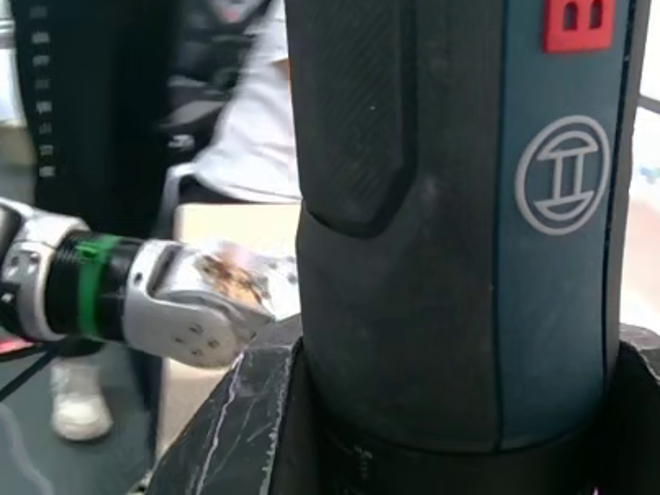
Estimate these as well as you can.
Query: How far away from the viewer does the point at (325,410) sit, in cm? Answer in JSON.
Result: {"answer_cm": 7.5}
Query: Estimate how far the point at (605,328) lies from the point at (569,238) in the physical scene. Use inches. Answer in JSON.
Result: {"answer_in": 0.5}
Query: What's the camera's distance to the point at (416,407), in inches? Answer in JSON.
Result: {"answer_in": 2.6}
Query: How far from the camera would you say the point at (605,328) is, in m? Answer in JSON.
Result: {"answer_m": 0.066}
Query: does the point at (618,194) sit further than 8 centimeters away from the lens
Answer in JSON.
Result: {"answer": false}
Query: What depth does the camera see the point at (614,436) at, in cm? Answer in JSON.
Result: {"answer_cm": 7.3}
